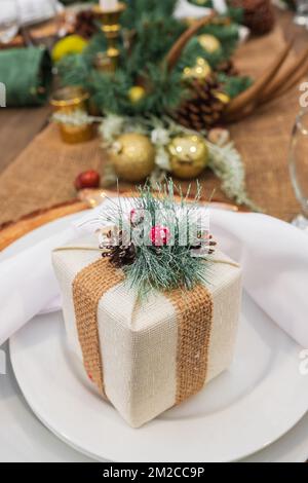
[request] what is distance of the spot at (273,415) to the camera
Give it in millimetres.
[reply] 459mm
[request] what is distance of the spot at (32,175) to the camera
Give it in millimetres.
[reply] 839mm
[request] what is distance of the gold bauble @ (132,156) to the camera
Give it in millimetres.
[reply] 774mm
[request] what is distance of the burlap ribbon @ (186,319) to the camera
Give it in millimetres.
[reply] 455mm
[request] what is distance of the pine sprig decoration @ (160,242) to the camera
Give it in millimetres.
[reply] 465mm
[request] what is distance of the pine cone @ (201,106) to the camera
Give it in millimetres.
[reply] 864mm
